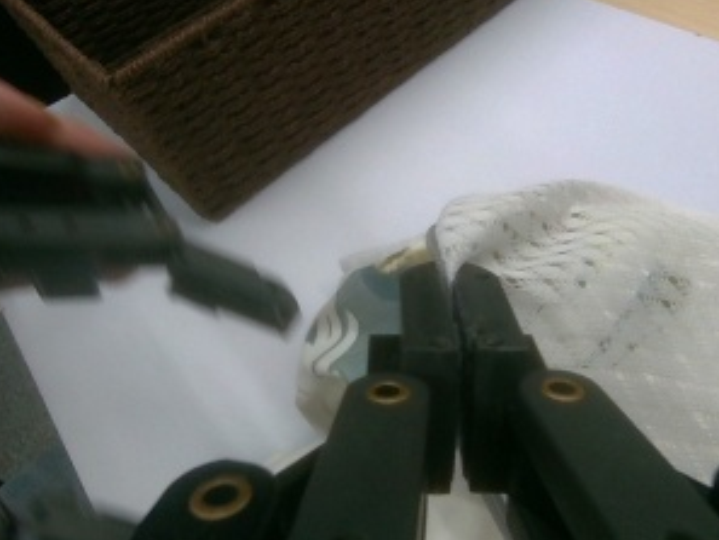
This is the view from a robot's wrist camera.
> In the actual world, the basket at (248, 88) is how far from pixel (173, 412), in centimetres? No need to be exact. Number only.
19
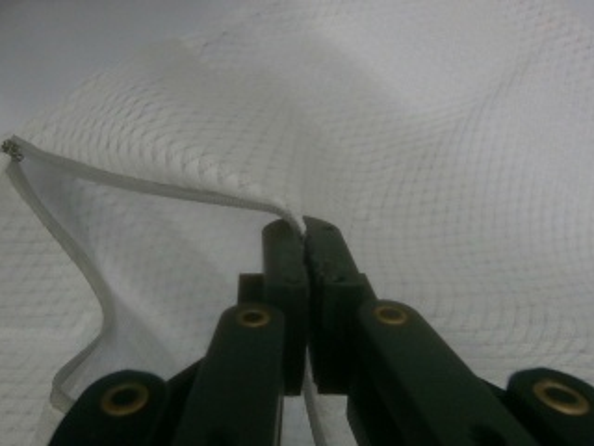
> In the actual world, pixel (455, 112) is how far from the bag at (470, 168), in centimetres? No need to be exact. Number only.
3
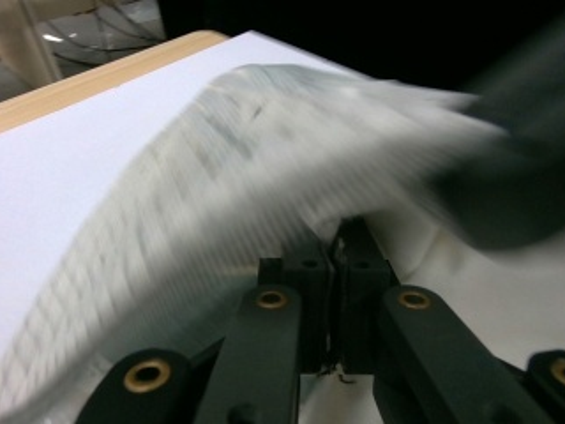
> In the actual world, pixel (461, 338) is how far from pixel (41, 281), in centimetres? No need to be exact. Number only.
25
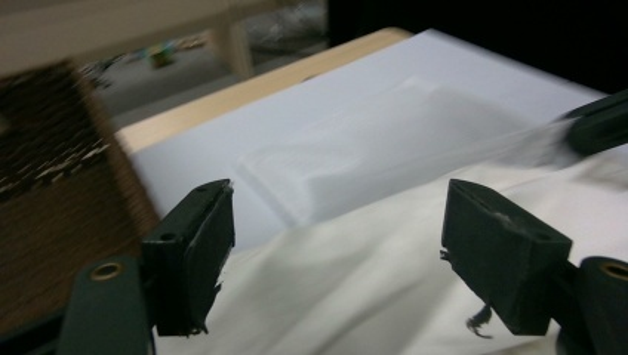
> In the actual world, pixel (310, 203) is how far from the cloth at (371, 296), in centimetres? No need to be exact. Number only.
11
